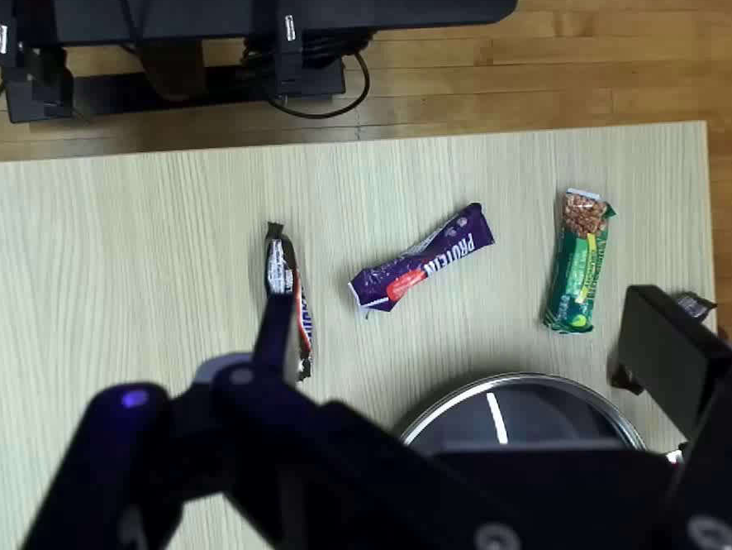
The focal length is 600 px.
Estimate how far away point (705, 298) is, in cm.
62.2
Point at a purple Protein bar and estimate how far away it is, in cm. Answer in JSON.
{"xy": [379, 286], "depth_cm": 51.7}
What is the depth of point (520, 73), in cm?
136.9
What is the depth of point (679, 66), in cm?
145.8
